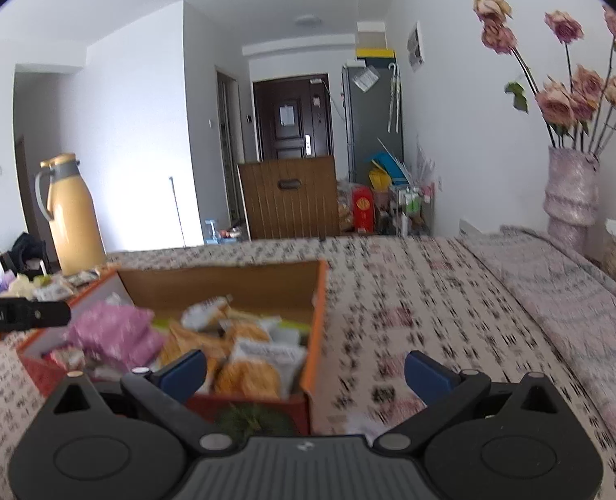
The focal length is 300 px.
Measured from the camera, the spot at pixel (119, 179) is 2.69 metres away.
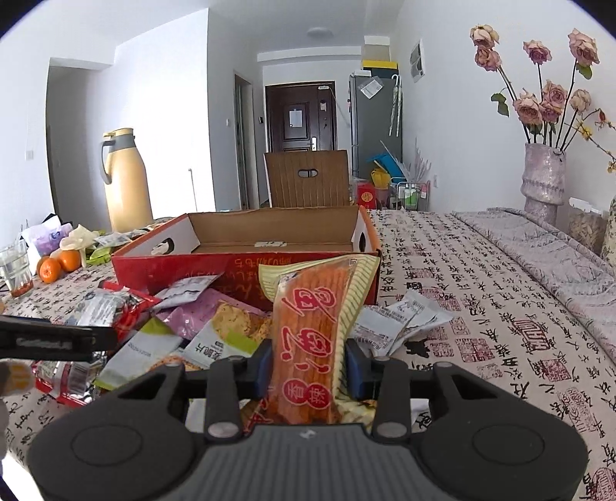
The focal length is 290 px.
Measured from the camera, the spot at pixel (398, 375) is 0.08 metres away.
